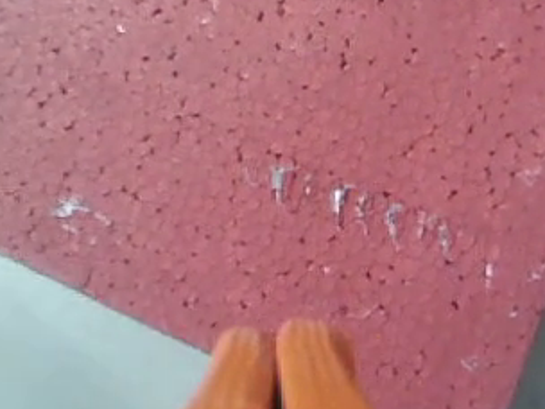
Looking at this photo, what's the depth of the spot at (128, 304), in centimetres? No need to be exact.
21 cm
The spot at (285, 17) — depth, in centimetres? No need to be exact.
20 cm
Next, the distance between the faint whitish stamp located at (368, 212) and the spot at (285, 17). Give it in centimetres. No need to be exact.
5 cm
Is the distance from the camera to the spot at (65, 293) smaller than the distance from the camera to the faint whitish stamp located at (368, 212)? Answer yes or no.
no
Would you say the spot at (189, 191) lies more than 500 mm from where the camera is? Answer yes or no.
no
